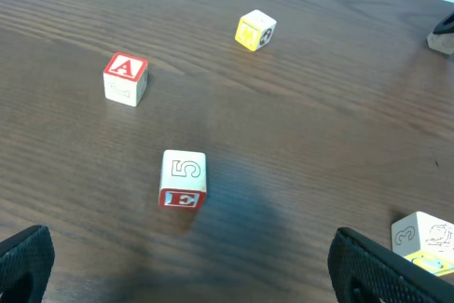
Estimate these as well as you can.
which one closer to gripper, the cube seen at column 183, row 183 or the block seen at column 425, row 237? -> The cube
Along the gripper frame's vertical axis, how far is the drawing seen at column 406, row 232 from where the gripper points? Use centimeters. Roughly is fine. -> 9 centimetres down
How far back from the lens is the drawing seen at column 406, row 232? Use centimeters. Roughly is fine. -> About 22 centimetres
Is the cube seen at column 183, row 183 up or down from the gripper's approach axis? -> Down
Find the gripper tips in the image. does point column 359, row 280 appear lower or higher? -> Lower
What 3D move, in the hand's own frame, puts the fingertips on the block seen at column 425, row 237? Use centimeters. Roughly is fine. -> 16 centimetres right / 8 centimetres down / 8 centimetres forward
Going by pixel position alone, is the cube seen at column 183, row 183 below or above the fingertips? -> Above
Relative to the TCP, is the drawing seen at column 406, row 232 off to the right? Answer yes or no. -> Yes
